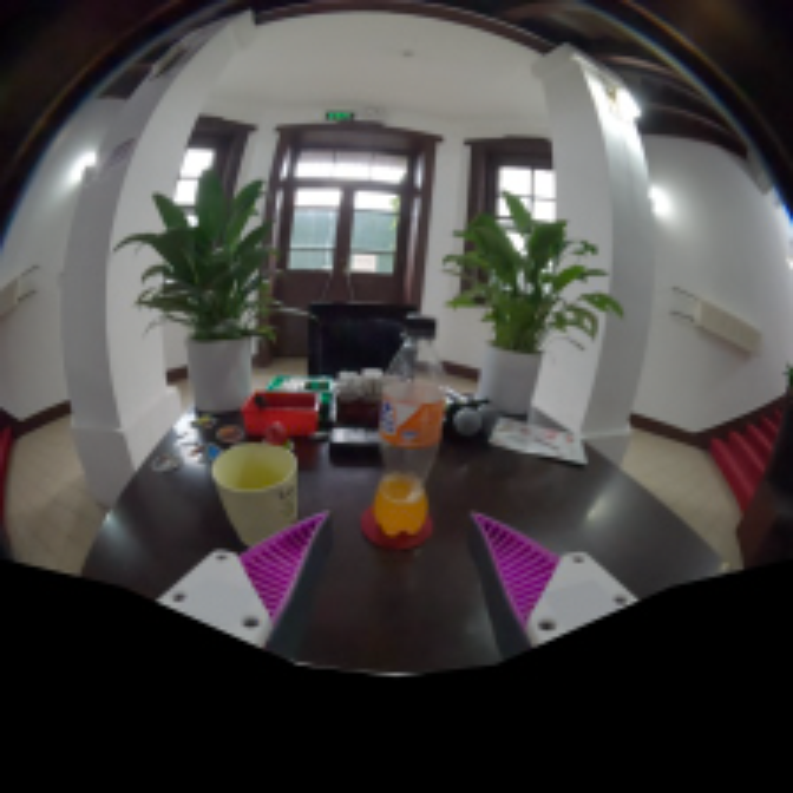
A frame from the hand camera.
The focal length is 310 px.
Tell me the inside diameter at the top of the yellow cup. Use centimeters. 8
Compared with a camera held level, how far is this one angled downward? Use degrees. 19
